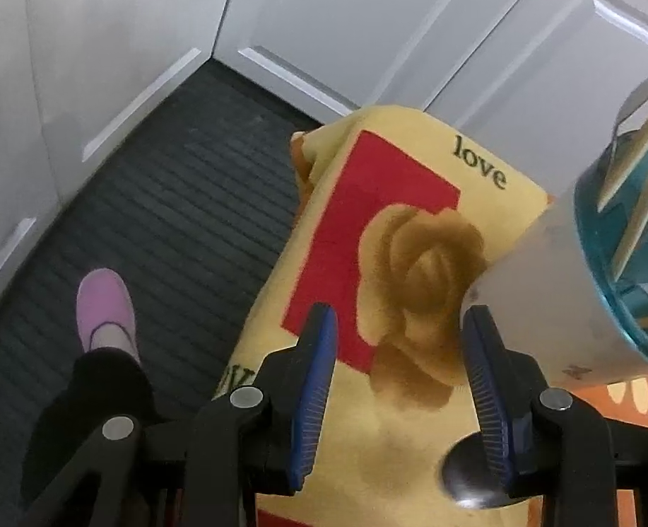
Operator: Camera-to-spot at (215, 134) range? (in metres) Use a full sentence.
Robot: The camera is separated from the spot at (215, 134) by 0.857 m.
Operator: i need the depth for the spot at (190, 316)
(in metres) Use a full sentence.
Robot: The spot at (190, 316) is at a depth of 0.702 m.
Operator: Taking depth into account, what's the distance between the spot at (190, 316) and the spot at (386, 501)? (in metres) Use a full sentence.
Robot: Going straight from the spot at (190, 316) to the spot at (386, 501) covers 0.563 m.
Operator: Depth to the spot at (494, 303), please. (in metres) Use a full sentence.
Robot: The z-distance from the camera to the spot at (494, 303) is 0.228 m.
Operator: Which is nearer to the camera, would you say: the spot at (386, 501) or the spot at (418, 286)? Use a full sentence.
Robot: Depth-wise, of the spot at (386, 501) and the spot at (418, 286), the nearer is the spot at (386, 501).
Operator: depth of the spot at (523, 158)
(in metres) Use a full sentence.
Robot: The z-distance from the camera to the spot at (523, 158) is 0.774 m.
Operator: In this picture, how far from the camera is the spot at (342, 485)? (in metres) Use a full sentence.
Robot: From the lens, the spot at (342, 485) is about 0.196 m away.
